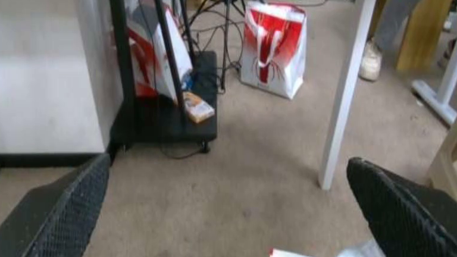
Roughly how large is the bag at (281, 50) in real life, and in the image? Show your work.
Physical size ≈ 30.8 cm
Opposite edges: (243, 47), (305, 52)
Apparent size = sqrt((305 - 243)^2 + (52 - 47)^2) = 62 px
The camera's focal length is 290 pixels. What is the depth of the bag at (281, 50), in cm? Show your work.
Distance = focal length * physical size / apparent size = 290 * 30.8 / 62 = 144.1 cm
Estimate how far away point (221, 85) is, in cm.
151.1
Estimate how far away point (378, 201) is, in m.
0.10
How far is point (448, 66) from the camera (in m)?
1.26
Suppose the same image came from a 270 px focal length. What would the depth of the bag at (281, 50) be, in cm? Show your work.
Distance = focal length * physical size / apparent size = 270 * 30.8 / 62 = 134.1 cm
